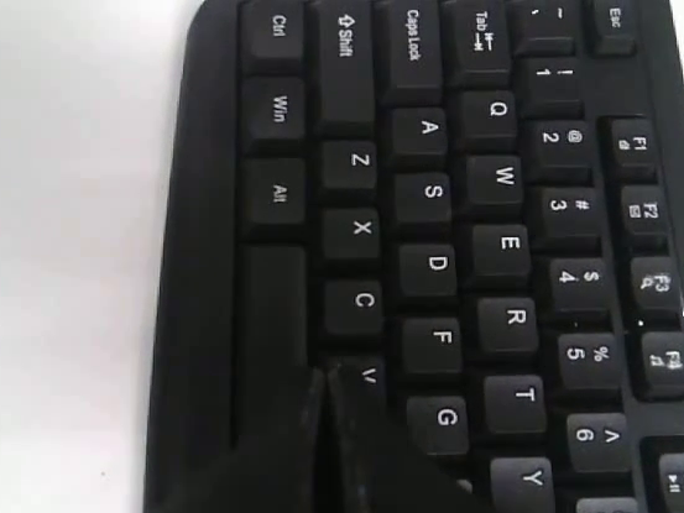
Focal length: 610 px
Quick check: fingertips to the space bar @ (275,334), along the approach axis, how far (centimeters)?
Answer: approx. 3.4cm
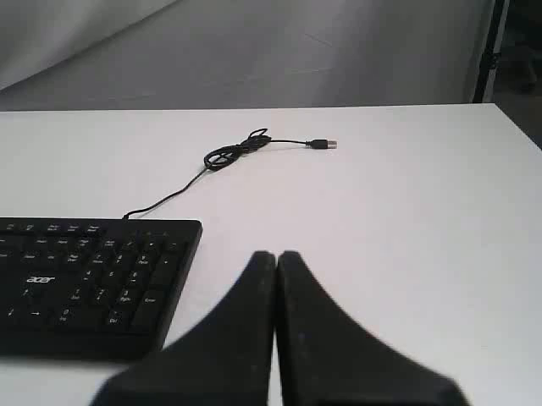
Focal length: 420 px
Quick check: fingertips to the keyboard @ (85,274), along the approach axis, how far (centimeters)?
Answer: approx. 19.0cm
